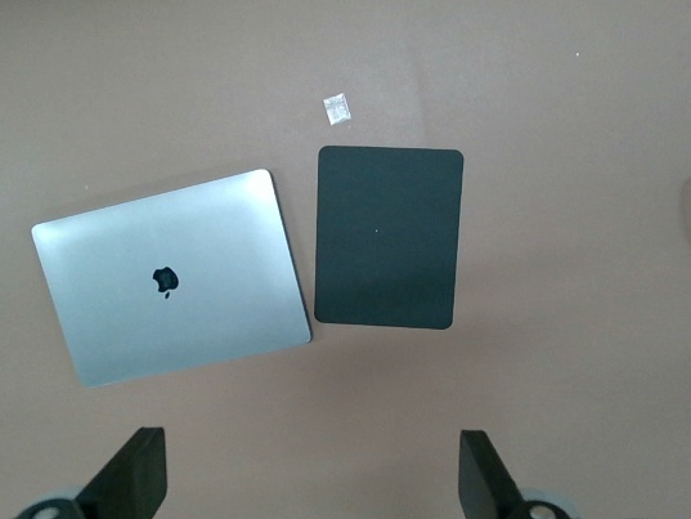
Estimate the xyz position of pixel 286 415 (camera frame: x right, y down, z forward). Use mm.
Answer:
(-73, 193, 620)

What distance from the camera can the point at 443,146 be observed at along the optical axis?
1.820 feet

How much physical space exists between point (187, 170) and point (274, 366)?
0.26 metres

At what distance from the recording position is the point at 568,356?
0.58 m

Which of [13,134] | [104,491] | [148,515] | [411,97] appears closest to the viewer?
[104,491]

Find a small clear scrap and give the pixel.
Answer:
(337, 104)

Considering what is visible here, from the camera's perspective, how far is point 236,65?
1.828 feet

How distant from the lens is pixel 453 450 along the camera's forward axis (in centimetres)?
61.1

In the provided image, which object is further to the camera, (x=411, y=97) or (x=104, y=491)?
(x=411, y=97)

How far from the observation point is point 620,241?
1.827 ft

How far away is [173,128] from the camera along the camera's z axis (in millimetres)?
574

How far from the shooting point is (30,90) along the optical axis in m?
0.58

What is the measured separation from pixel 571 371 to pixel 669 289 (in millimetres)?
143

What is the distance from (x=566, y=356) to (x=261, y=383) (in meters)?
0.36

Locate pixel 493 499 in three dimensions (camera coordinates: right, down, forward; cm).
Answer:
(3.4, 5.5, 11.4)

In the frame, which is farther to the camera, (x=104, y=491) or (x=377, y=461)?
(x=377, y=461)

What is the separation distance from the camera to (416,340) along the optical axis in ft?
1.94

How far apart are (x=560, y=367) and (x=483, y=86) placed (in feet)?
1.10
